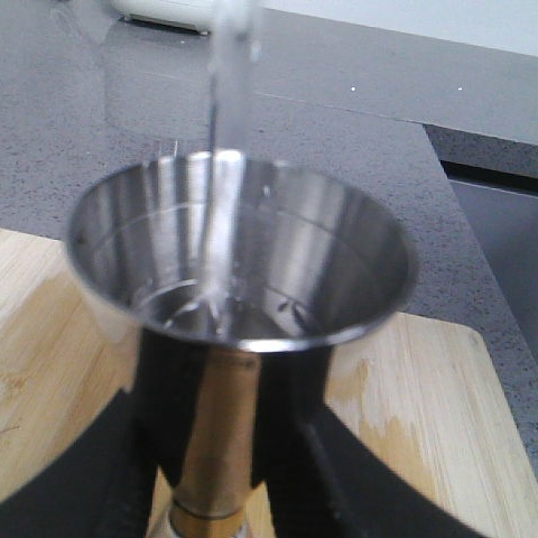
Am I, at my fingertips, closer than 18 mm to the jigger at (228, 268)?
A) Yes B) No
B)
